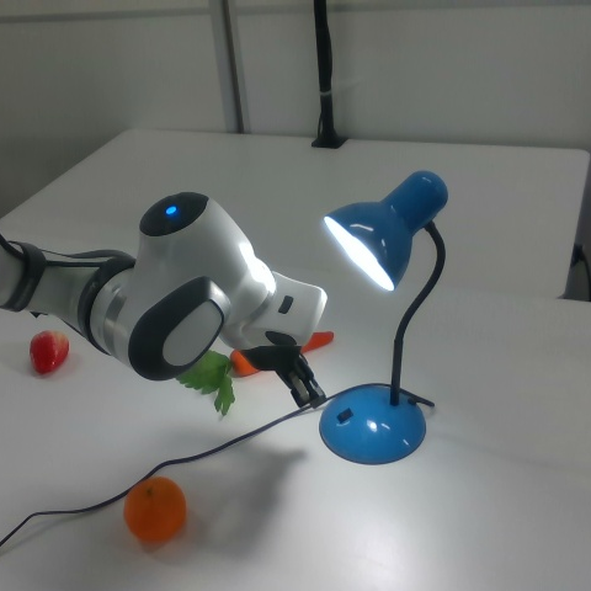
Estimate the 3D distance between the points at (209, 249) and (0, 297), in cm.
19.9
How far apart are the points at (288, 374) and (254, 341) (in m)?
0.087
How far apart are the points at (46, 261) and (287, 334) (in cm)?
24.7
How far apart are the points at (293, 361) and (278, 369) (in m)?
0.019
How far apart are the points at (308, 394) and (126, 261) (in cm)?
25.4
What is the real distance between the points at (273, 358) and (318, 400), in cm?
13.3
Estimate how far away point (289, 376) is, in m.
0.845
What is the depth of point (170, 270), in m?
0.690
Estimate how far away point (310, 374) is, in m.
0.885
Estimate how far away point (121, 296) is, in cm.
70.9
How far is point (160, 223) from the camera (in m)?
0.693
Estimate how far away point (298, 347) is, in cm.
83.0
